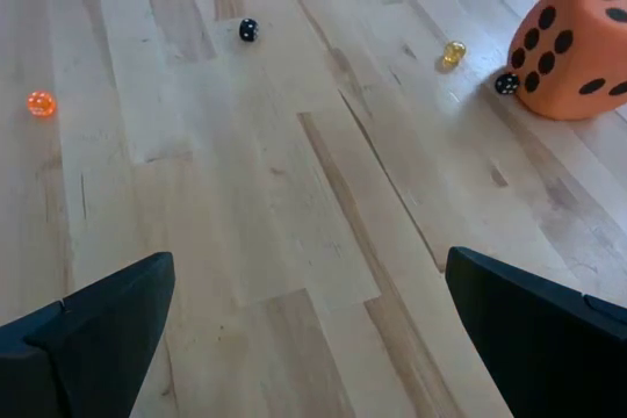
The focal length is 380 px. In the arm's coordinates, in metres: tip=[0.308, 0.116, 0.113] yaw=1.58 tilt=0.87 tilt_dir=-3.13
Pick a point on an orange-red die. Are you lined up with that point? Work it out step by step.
Orange-red die: at (583, 47)
Spot straight below the gripper: (301, 345)
Offset right in the picture ≈ 0.205 m
Offset up in the picture ≈ 0.195 m
Picture right, in the arm's axes = (cos(yaw), sin(yaw)) = (cos(1.58), sin(1.58)) = (-0.009, 1.000)
Picture up, in the arm's axes = (-sin(yaw), cos(yaw)) = (-1.000, -0.009)
Move = offset right × picture right + offset up × picture up = 0.205 × (-0.009, 1.000) + 0.195 × (-1.000, -0.009) = (-0.197, 0.203) m
New position = tip + move = (0.308, 0.116) + (-0.197, 0.203) = (0.111, 0.319) m
Length of the move = √((-0.197)² + 0.203²) = 0.283 m
Lined up (within 0.02 m)? 0.283 ≥ 0.02, so no
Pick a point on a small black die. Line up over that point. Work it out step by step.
Small black die: at (509, 81)
Spot straight below the gripper: (301, 345)
Offset right in the picture ≈ 0.184 m
Offset up in the picture ≈ 0.215 m
Picture right, in the arm's axes = (cos(yaw), sin(yaw)) = (cos(1.58), sin(1.58)) = (-0.009, 1.000)
Picture up, in the arm's axes = (-sin(yaw), cos(yaw)) = (-1.000, -0.009)
Move = offset right × picture right + offset up × picture up = 0.184 × (-0.009, 1.000) + 0.215 × (-1.000, -0.009) = (-0.217, 0.182) m
New position = tip + move = (0.308, 0.116) + (-0.217, 0.182) = (0.091, 0.298) m
Length of the move = √((-0.217)² + 0.182²) = 0.283 m
Lined up already (within 0.02 m)? 0.283 ≥ 0.02, so no
